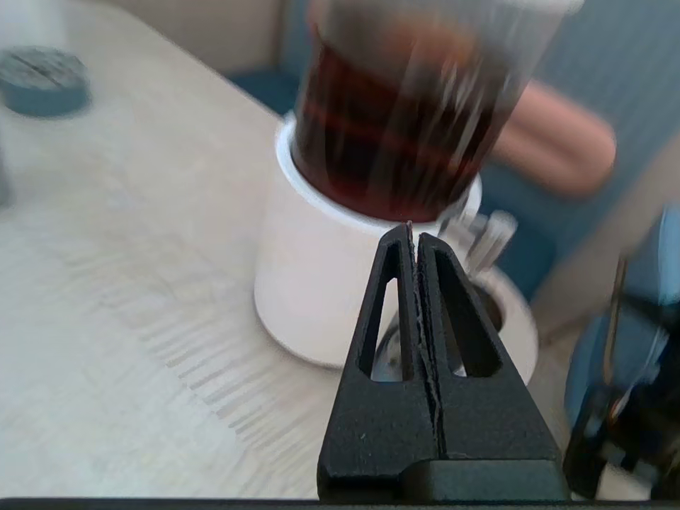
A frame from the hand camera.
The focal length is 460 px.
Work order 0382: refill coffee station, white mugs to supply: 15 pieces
Let me know whether the surface at <576, 365> is farther from the camera than 200 cm. True or false?
=> False.
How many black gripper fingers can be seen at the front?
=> Two
Along the viewing direction, how far away is the spot located at <491, 238>? Answer in cm. Tell me briefly.
=> Close to 38.7 cm.
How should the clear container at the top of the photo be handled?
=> Keep it steady and move it slowly so that its contents don't spill.
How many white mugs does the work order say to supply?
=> 15 pieces
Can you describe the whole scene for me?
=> A black two-fingered gripper points at a white, rounded vessel on a pale tabletop, with a clear container of dark reddish-brown contents just above it. The background is blurry, with blue and beige surfaces and a pinkish-orange rounded shape. A small round blue-grey object sits at the far left of the table.
